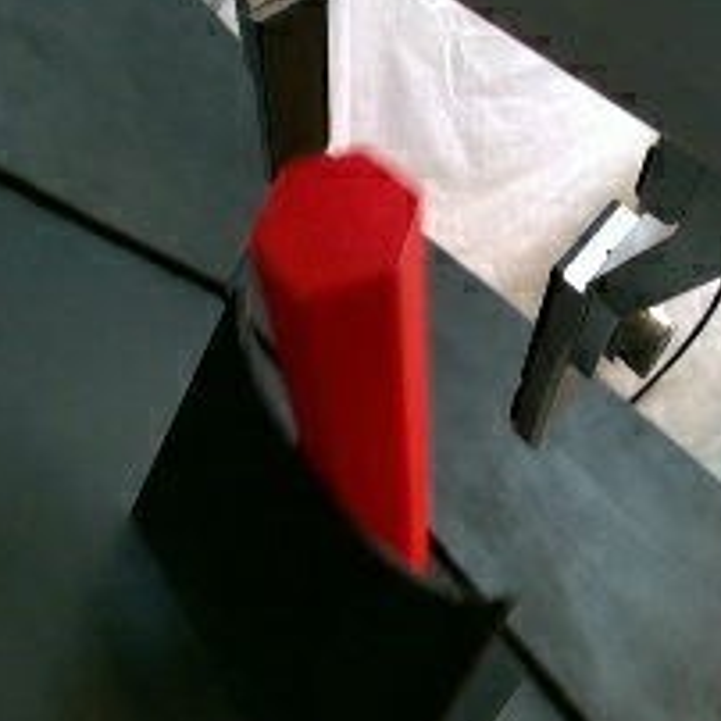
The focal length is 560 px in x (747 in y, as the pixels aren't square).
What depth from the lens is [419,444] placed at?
172 millimetres

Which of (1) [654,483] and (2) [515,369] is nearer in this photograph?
(1) [654,483]

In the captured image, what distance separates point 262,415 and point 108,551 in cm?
6.1

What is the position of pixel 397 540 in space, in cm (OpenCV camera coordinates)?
(1.3, 4.5, 18.5)

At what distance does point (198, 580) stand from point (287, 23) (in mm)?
131

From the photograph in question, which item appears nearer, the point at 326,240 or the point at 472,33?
the point at 326,240

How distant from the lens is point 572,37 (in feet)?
0.244

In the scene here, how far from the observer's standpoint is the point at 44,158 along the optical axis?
0.386 m

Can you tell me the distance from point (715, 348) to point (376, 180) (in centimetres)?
51.1

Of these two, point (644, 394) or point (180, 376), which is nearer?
point (180, 376)

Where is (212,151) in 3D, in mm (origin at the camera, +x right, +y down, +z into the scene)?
(-138, -146, 526)

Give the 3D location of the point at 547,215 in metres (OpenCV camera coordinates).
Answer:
(0.210, -0.121, 0.626)

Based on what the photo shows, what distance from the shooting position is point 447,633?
5.45 inches

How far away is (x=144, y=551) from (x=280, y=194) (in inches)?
4.48

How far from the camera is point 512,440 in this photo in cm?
42.8

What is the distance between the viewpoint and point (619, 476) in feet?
1.353

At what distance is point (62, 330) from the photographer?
275mm

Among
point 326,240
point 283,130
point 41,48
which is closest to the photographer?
point 326,240

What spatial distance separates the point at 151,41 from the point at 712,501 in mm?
522

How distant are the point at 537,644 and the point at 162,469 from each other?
251mm

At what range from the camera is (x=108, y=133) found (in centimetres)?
43.0

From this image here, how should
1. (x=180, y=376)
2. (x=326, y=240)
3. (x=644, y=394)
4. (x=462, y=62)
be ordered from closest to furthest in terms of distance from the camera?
(x=326, y=240) → (x=180, y=376) → (x=644, y=394) → (x=462, y=62)

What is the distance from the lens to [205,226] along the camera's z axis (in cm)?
51.0
